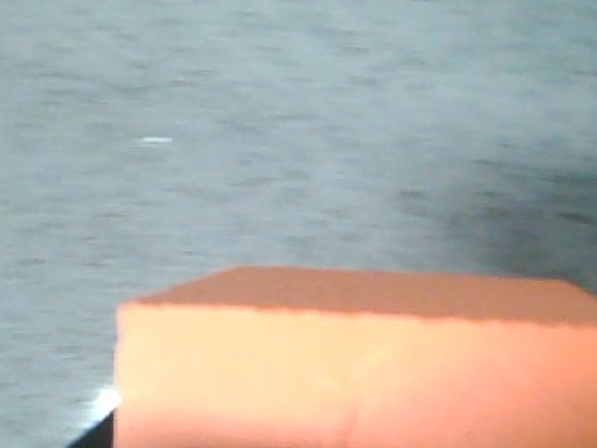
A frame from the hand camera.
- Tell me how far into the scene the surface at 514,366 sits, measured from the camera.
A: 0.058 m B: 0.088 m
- B
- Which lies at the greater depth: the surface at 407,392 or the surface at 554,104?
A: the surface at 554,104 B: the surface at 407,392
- A
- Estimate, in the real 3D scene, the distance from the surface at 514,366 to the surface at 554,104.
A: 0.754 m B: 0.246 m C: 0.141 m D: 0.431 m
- C
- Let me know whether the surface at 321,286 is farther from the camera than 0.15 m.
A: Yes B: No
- B
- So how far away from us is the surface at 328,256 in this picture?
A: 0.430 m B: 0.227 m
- B
